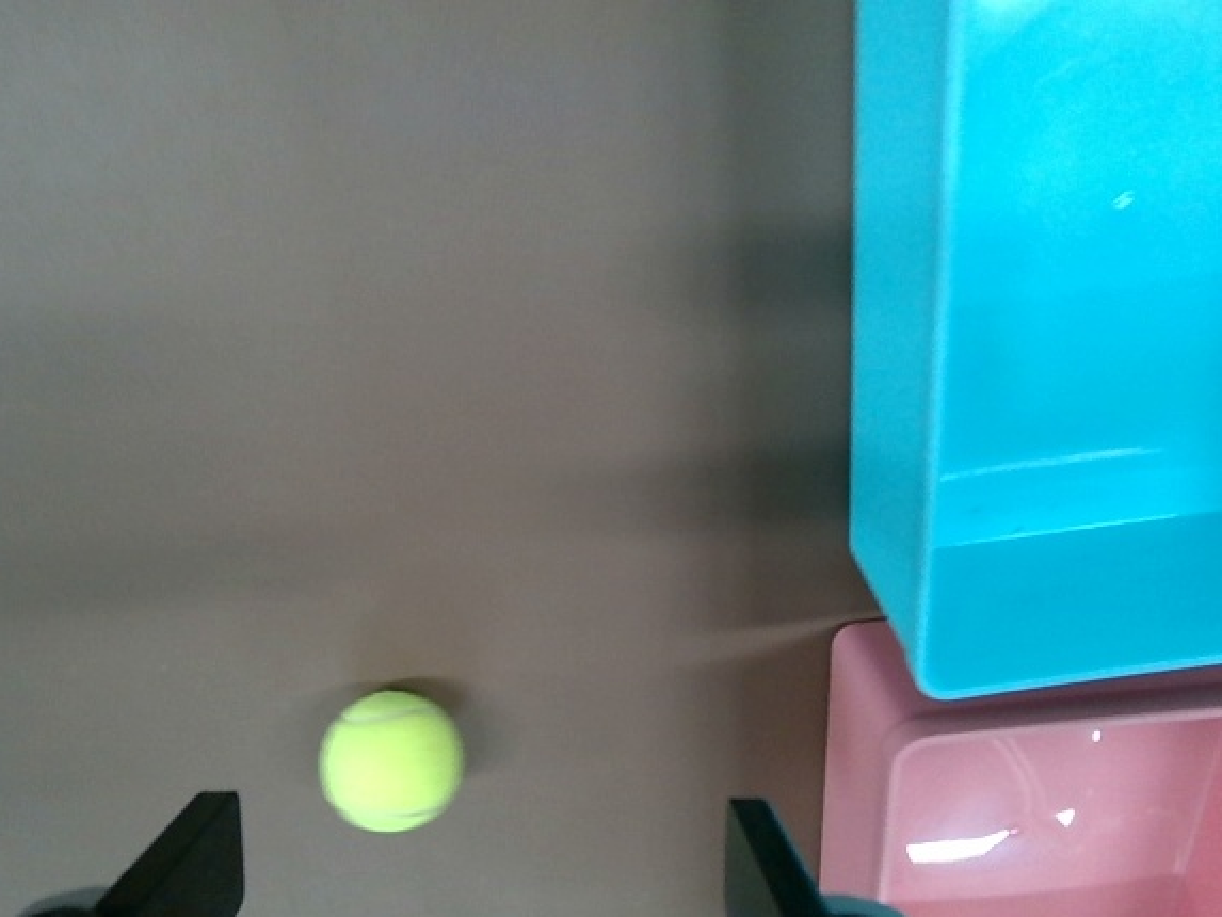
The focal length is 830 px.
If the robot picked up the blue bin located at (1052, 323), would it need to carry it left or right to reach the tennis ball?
Left.
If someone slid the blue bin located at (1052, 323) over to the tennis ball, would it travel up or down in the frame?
Down.
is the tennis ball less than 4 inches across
Yes.
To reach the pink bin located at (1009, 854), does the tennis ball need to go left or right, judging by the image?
Right.
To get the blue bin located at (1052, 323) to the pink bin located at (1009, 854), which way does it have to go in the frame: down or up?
Down.
